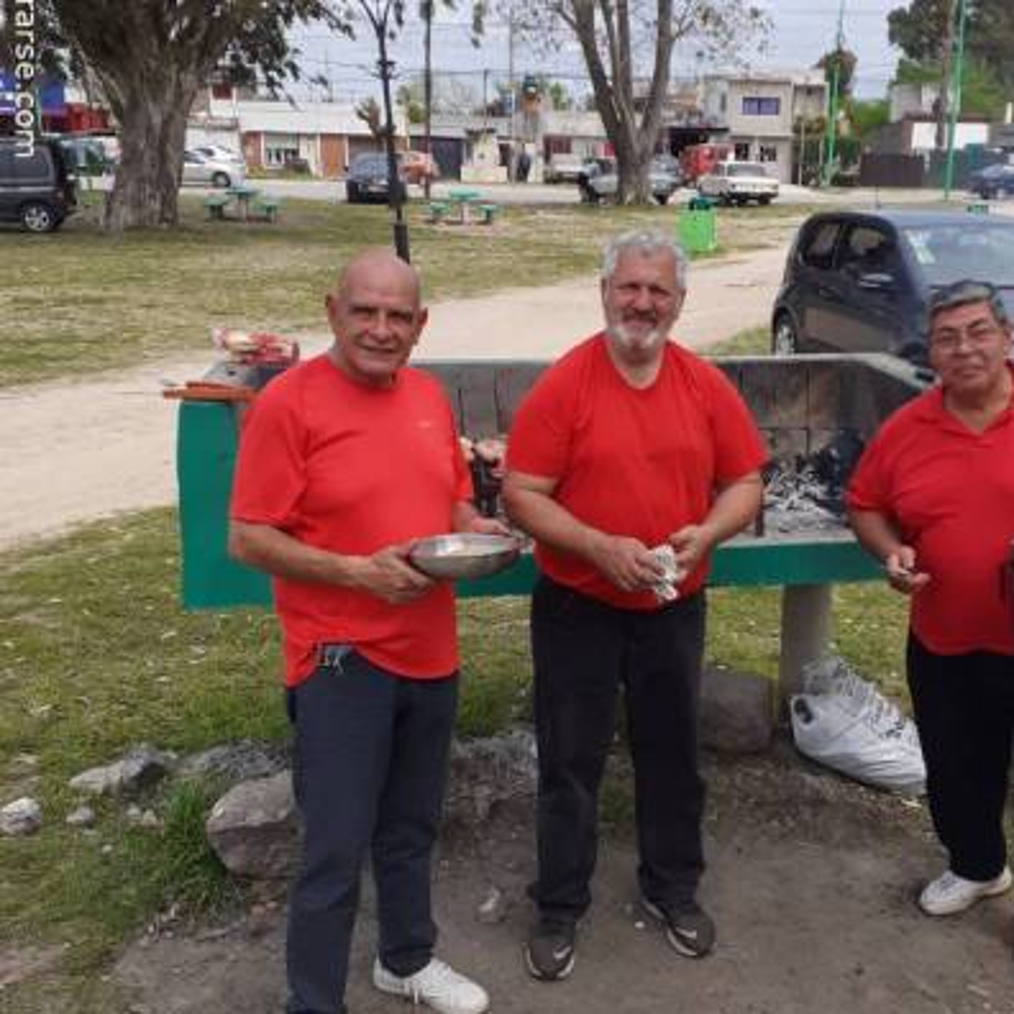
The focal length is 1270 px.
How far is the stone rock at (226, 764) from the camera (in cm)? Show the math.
Edge pixels: (178, 775), (287, 750)
True size ≈ 35.1 cm
Apparent size = √((287 − 178)² + (775 − 750)²) = 112 px
Distance = focal length × true size ÷ apparent size = 1270 × 35.1 ÷ 112 = 398.0 cm
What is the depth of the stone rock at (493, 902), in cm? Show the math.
Edge pixels: (492, 886), (492, 923)
True size ≈ 10.0 cm
Apparent size = 923 − 886 = 37 px
Distance = focal length × true size ÷ apparent size = 1270 × 10.0 ÷ 37 = 343.2 cm
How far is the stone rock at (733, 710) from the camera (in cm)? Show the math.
Edge pixels: (736, 669), (736, 755)
True size ≈ 28.8 cm
Apparent size = 755 − 669 = 86 px
Distance = focal length × true size ÷ apparent size = 1270 × 28.8 ÷ 86 = 425.3 cm
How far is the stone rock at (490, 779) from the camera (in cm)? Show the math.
Edge pixels: (478, 737), (478, 827)
True size ≈ 27.8 cm
Apparent size = 827 − 737 = 90 px
Distance = focal length × true size ÷ apparent size = 1270 × 27.8 ÷ 90 = 392.3 cm
